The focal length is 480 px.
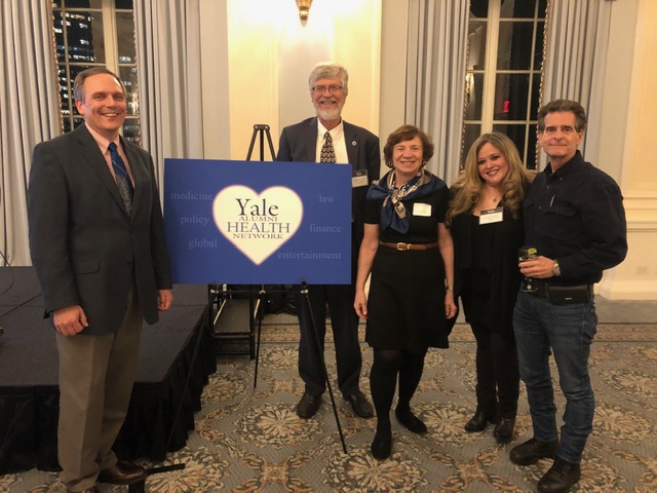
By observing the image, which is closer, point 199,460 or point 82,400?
point 82,400

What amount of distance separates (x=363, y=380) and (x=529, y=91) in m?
3.85

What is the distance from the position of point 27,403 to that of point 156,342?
0.65 meters

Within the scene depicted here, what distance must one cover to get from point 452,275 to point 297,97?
2817 millimetres

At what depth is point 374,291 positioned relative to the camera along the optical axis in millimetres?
2072

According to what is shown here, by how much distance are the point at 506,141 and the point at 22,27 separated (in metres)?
4.55

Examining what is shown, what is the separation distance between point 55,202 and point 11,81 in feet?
12.5

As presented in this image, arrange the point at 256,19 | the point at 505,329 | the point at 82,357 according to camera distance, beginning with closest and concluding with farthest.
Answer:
the point at 82,357
the point at 505,329
the point at 256,19

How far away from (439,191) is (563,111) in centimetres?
55

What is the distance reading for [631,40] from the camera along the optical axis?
14.8ft

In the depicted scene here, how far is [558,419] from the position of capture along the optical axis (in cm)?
248

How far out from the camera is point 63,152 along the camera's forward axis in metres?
1.55

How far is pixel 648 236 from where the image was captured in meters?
4.69

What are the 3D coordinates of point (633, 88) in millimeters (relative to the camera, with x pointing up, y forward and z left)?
(1498, 4539, -2903)

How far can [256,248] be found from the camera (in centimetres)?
200

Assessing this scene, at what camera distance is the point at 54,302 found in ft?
5.02

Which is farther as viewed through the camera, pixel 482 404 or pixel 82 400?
pixel 482 404

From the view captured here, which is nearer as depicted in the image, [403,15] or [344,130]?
[344,130]

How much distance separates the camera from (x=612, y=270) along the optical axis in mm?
4762

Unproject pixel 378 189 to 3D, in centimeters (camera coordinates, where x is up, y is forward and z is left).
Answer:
(25, 208, -22)

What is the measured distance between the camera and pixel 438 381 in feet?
9.49

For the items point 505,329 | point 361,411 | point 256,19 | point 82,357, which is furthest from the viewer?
point 256,19

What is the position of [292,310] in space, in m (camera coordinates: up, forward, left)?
(-0.57, 4.22, 0.32)
